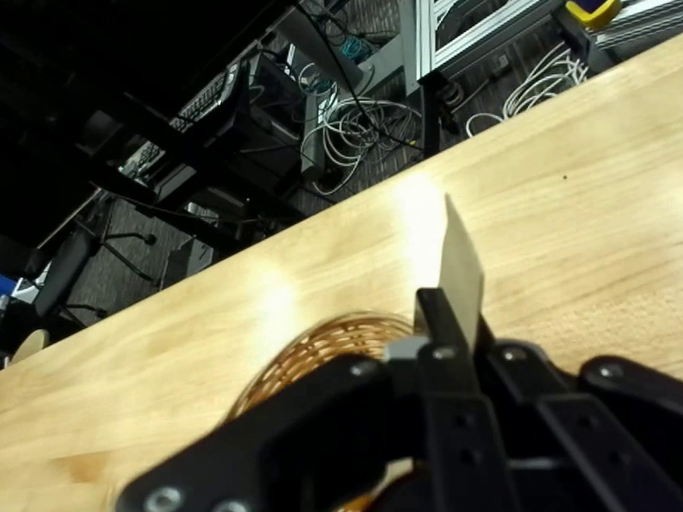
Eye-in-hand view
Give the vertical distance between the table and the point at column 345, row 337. 0.048m
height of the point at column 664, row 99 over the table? 0.000m
